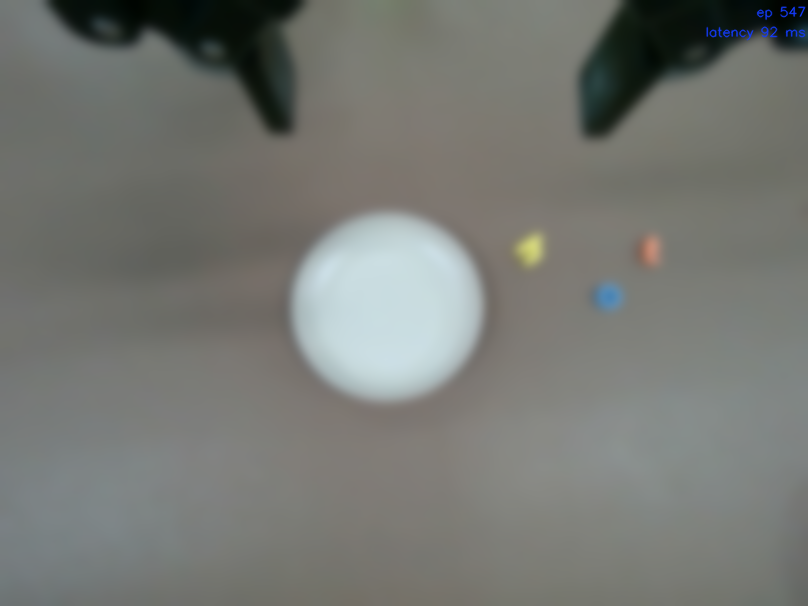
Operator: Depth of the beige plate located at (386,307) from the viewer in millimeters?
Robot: 529
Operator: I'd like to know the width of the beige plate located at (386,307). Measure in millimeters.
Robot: 199
